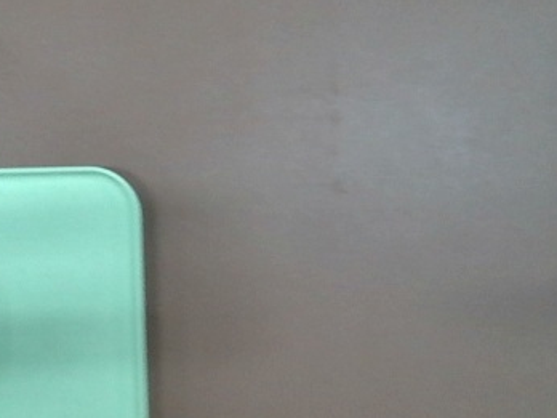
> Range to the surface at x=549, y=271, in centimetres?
The depth is 46.6 centimeters.
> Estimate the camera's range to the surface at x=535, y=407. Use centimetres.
Approximately 47.0 centimeters.
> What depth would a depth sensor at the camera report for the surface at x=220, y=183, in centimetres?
It's 44.0 centimeters away.
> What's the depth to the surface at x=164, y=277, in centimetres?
44.0 centimeters, roughly.
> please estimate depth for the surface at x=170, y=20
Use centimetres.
Around 43.1 centimeters.
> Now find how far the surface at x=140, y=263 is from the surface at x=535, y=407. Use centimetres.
Straight line: 30.7 centimeters.
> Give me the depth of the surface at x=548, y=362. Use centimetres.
Estimated at 46.9 centimeters.
